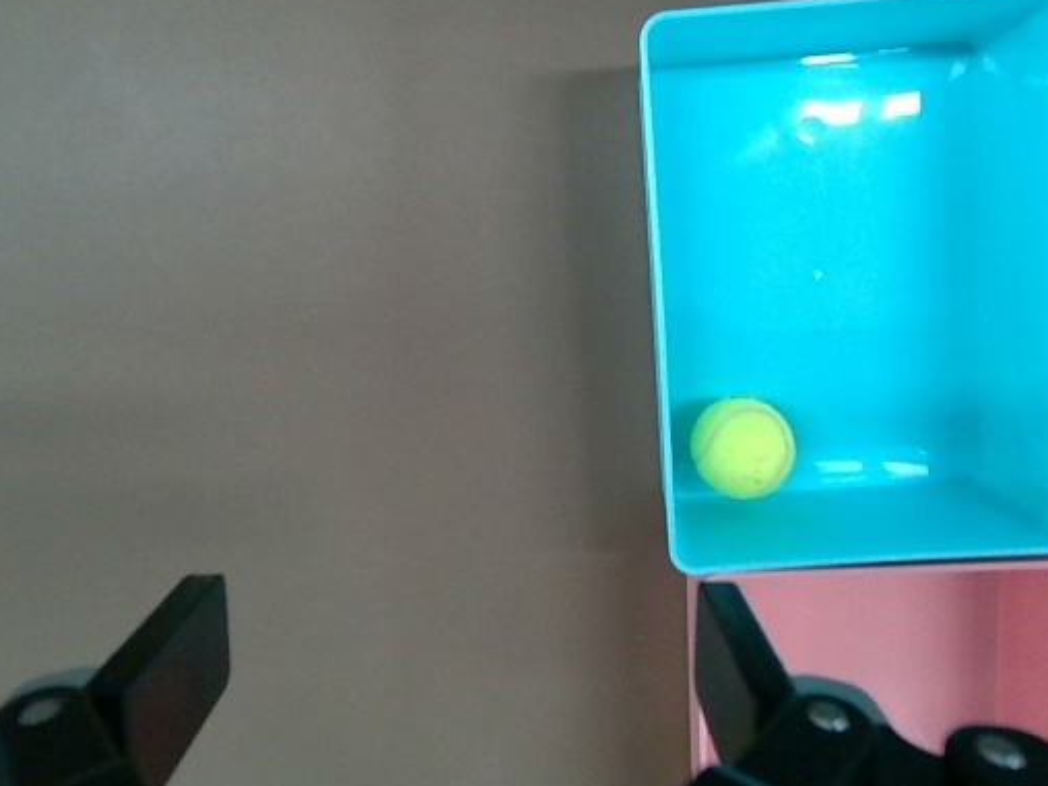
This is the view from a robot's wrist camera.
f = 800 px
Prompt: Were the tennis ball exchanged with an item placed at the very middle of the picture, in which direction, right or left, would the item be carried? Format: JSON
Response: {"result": "right"}

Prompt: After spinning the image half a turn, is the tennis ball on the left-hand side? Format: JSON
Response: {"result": "yes"}

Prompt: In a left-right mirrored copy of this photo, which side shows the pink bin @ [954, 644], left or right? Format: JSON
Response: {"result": "left"}

